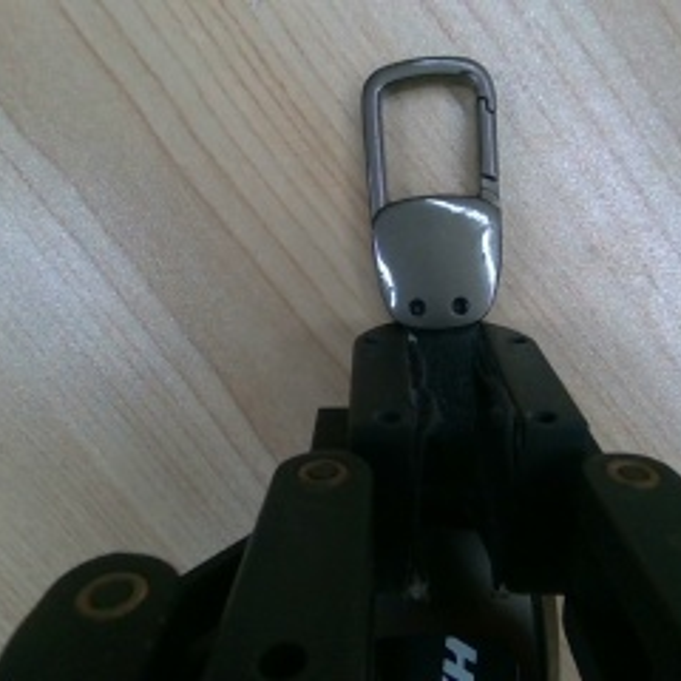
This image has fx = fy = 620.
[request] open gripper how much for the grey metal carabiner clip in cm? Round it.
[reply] 2
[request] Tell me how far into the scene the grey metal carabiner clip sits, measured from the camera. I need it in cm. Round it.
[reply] 10
